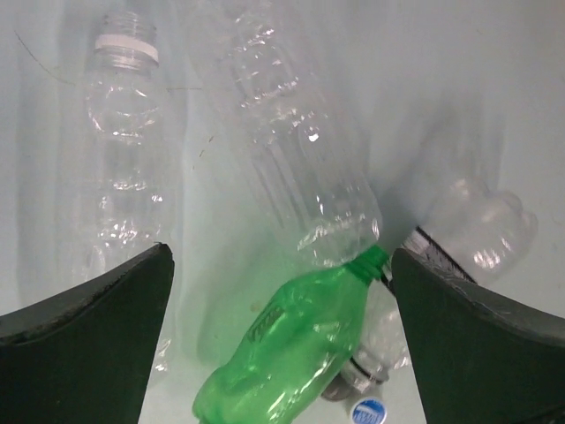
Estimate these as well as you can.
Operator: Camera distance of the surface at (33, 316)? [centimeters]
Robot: about 8.6 centimeters
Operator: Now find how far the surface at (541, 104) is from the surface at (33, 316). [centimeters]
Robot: about 31.6 centimeters
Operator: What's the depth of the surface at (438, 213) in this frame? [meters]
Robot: about 0.237 meters
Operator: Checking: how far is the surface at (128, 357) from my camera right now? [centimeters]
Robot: about 11.9 centimeters
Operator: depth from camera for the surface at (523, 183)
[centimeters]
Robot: about 27.3 centimeters
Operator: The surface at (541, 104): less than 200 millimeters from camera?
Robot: no
